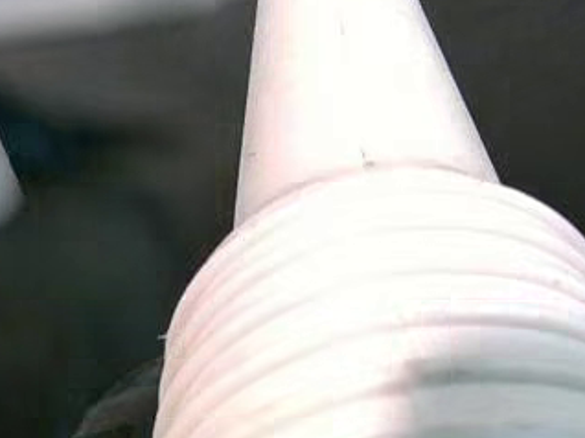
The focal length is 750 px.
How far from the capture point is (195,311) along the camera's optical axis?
0.07 m

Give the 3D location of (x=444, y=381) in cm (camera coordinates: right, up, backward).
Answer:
(1.1, -1.1, -5.1)

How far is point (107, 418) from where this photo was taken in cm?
6.9

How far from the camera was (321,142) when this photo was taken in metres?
0.08

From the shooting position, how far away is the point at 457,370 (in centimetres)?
5.2

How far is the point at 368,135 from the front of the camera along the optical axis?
2.97 inches

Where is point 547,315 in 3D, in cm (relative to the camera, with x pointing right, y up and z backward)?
(1.9, -0.7, -5.6)

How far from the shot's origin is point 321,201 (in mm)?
64

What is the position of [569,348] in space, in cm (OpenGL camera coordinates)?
(2.1, -1.0, -5.4)

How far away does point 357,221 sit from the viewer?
0.200 ft

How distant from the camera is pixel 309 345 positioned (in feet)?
0.18

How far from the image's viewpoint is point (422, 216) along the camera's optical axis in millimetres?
61
